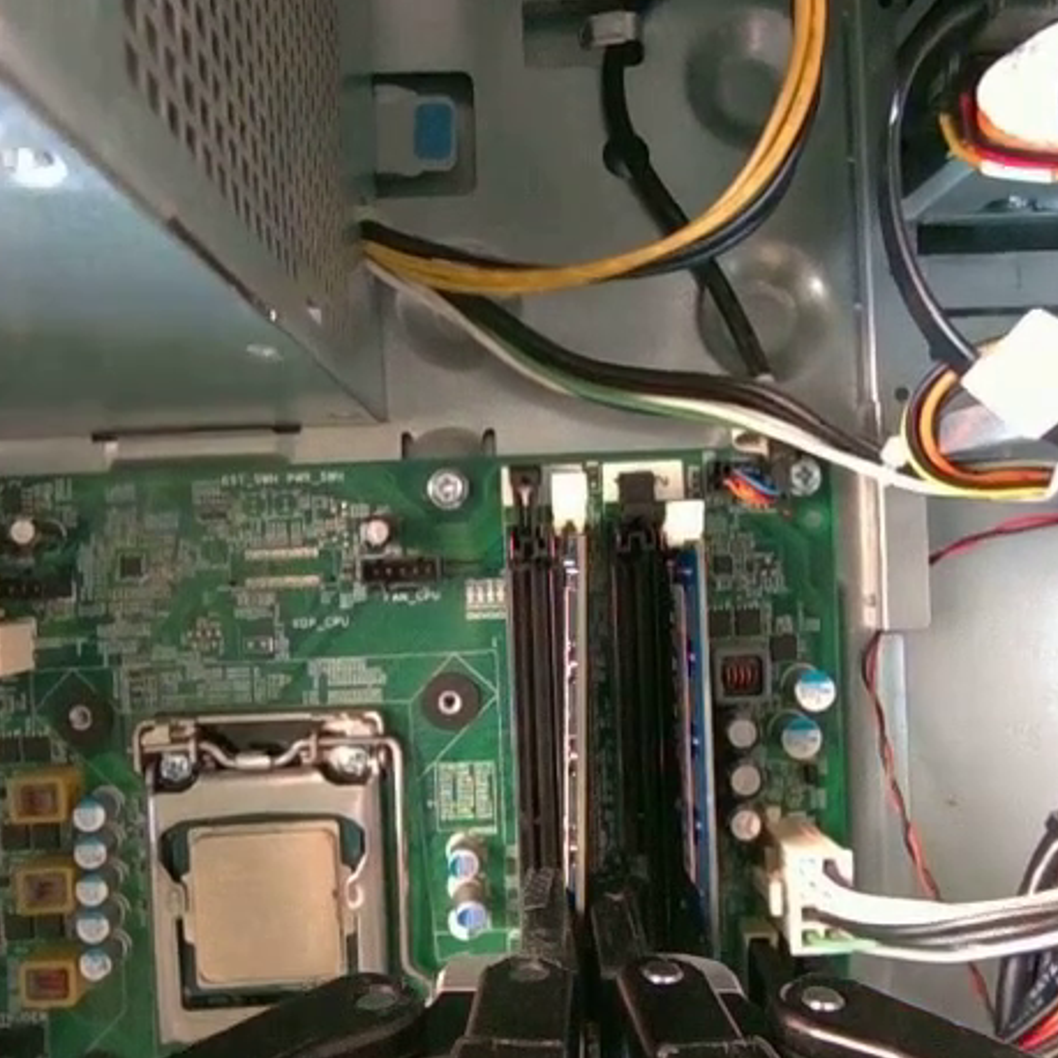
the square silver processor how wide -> 3.2 cm
